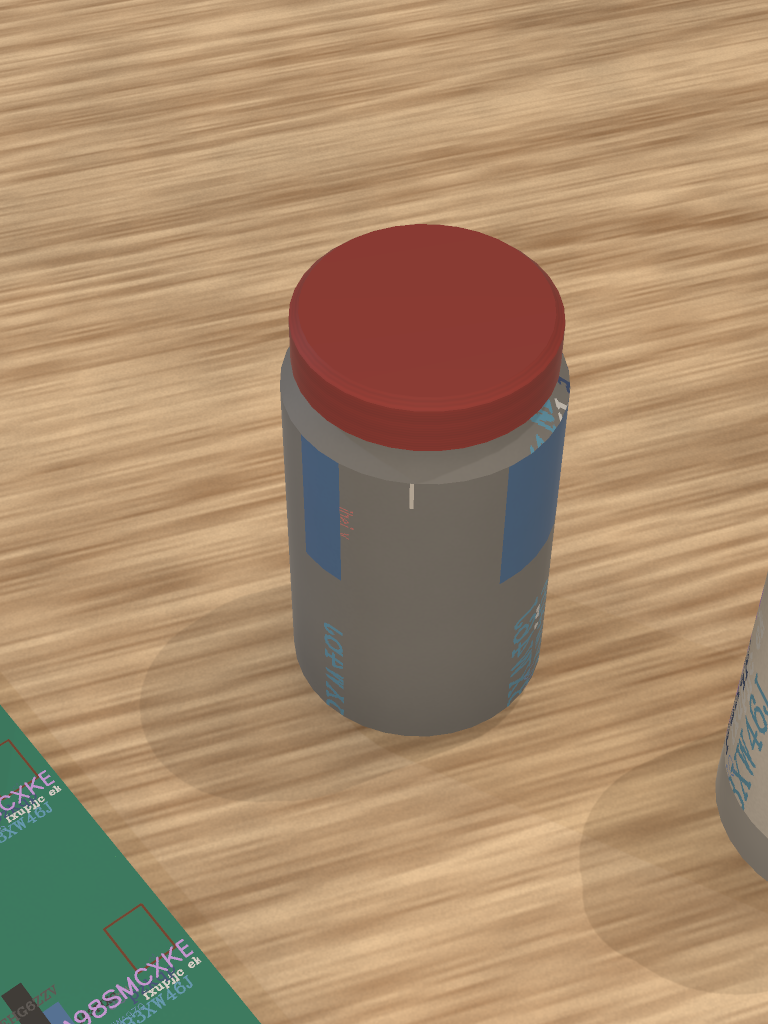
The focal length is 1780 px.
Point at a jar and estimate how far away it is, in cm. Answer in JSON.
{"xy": [422, 474], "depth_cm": 35.4}
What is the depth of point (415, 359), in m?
0.349
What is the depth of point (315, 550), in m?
0.386
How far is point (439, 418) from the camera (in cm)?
34.4
